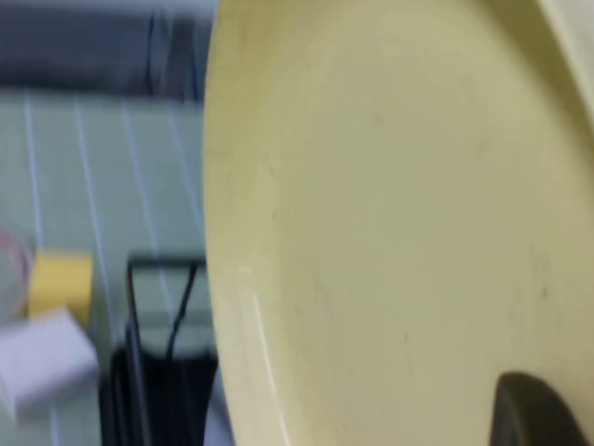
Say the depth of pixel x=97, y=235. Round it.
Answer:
About 0.51m
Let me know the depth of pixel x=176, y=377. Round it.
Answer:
About 0.43m
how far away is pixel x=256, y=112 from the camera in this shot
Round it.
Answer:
About 0.20m
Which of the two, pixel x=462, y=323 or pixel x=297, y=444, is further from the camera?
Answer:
Pixel x=297, y=444
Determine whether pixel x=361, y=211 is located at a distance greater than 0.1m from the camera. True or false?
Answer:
True
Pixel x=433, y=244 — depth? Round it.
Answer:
About 0.15m
